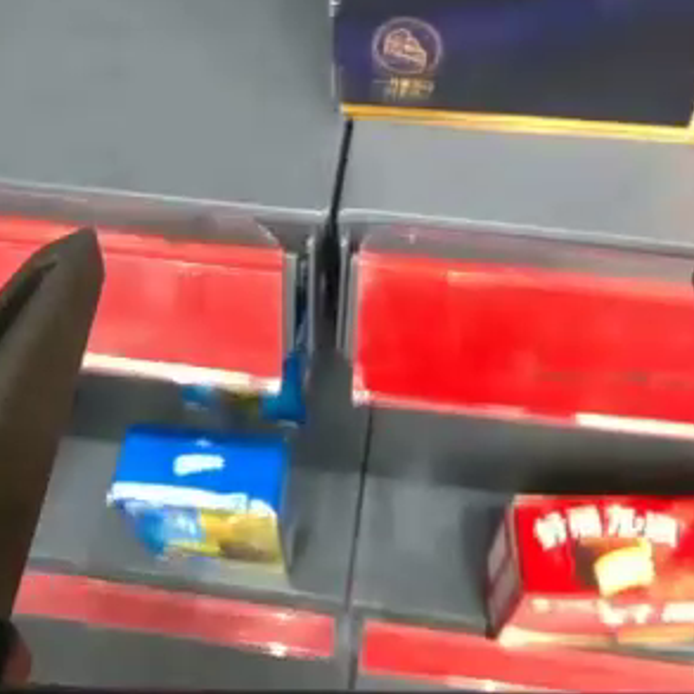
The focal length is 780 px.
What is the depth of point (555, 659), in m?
0.504
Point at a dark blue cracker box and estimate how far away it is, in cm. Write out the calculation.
Location: (197, 484)
Edge pixels: (113, 487), (283, 503)
Size in pixels = sqrt((283 - 113)**2 + (503 - 487)**2) = 171 px
Real size ~ 10.1 cm
Depth = focal length * real size / size in pixels = 780 * 10.1 / 171 = 46.1 cm
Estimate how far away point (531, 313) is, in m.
0.187
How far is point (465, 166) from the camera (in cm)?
20.1
